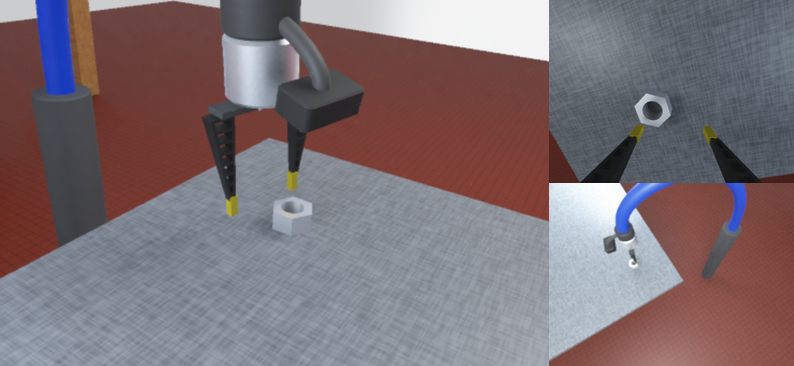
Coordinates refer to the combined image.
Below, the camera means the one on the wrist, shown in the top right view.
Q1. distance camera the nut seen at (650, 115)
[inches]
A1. Approx. 5.8in.

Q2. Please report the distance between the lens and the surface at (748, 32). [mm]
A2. Approx. 122mm.

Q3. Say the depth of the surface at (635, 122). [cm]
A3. Approx. 16.4cm.

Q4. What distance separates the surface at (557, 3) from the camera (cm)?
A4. Approx. 13.3cm.

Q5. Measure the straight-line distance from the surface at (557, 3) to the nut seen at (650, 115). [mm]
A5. Approx. 175mm.

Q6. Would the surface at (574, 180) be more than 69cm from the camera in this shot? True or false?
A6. True.

